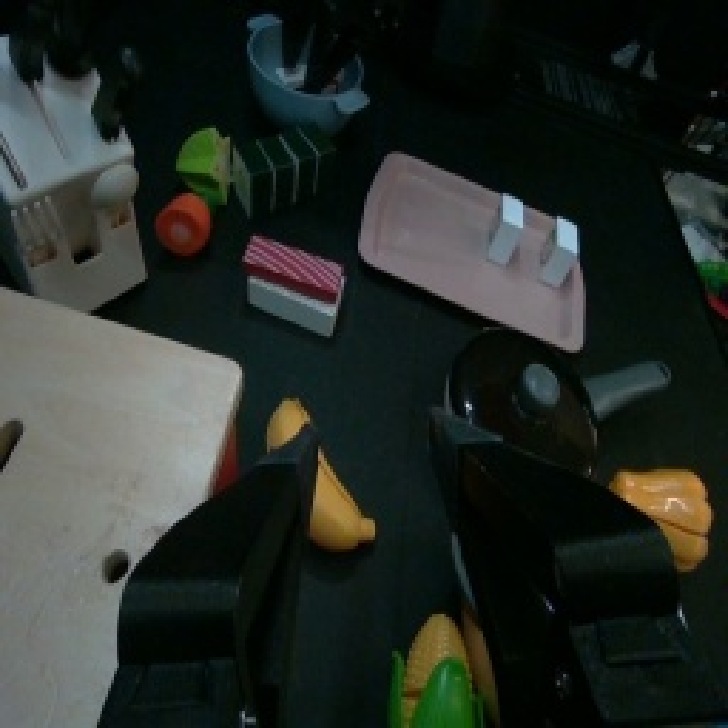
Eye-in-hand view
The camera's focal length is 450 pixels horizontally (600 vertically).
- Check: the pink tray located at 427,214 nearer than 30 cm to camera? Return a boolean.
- false
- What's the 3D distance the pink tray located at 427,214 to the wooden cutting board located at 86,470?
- 38.3 cm
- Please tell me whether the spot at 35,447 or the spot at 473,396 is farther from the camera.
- the spot at 473,396
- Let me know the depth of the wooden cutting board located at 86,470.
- 19.3 cm
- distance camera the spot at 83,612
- 16.8 cm
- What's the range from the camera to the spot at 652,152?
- 66.2 cm
